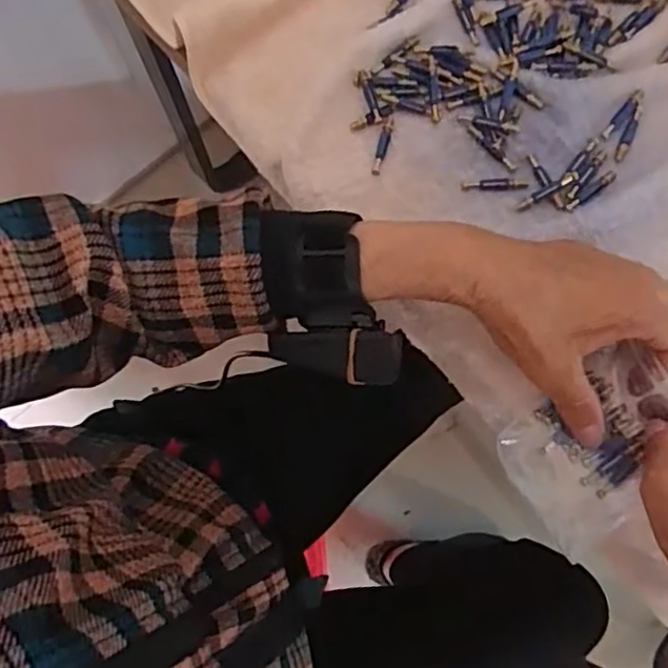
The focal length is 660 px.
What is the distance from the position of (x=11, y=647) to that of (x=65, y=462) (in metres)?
0.140

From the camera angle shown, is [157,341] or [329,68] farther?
[329,68]

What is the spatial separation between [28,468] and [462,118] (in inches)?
12.84

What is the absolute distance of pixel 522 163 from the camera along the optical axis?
1.383 feet

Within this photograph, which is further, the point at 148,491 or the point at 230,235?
the point at 148,491

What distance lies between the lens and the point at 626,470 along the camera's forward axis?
14.33 inches

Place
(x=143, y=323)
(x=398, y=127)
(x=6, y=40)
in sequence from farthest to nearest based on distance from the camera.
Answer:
(x=6, y=40), (x=398, y=127), (x=143, y=323)

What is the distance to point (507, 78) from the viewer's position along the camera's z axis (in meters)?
0.434

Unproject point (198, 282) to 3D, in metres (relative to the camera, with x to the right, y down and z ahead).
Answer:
(-0.069, -0.026, 0.340)

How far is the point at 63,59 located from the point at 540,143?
0.872 m

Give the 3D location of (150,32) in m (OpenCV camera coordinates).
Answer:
(-0.126, -0.208, 0.469)

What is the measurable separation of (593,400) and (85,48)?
38.52 inches

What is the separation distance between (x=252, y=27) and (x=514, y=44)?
6.81 inches

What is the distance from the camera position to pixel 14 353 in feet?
1.003

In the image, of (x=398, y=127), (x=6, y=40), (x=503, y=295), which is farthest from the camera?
(x=6, y=40)

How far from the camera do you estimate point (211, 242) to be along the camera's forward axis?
0.339 m

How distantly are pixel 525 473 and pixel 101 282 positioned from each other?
252mm

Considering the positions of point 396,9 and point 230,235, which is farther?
point 396,9

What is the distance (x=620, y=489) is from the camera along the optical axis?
1.186ft

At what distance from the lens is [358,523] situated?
1085 millimetres

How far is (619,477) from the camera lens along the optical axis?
0.363 metres

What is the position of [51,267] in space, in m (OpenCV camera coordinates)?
(-0.141, -0.033, 0.332)

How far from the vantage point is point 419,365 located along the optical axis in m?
0.676
